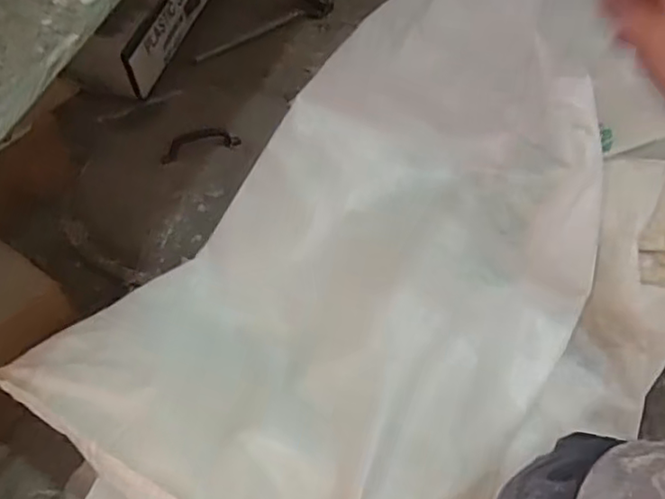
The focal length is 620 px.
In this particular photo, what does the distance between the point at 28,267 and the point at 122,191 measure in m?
0.24

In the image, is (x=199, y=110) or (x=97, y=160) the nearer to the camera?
(x=97, y=160)

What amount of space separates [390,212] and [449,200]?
7.1 centimetres

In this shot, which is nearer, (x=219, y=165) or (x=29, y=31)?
(x=29, y=31)

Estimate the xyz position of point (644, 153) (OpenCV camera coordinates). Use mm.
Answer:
(376, -116, 752)

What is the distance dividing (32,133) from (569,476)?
2.626 feet

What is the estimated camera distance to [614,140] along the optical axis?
0.75 meters

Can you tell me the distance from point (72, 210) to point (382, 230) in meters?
0.49

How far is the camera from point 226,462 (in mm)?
516

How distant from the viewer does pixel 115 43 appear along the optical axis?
100.6 centimetres

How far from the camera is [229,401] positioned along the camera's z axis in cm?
55.7

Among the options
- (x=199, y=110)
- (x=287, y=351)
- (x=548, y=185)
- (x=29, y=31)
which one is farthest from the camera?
(x=199, y=110)

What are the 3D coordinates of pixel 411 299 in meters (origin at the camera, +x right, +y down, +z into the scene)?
(0.080, 0.051, 0.632)

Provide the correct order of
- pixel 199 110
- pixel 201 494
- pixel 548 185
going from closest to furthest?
pixel 201 494 < pixel 548 185 < pixel 199 110

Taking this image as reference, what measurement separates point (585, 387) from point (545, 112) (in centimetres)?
29.8

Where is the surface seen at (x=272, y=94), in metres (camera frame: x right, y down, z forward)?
(-0.108, -0.281, 1.128)

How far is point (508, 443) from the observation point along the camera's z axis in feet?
1.91

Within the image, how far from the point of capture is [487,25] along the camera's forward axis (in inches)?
25.25

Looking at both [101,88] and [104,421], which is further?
[101,88]

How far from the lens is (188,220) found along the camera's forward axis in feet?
2.88

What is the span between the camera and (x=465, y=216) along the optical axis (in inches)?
27.65

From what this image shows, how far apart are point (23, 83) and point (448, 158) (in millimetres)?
547

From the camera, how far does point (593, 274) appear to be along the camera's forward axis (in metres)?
0.71
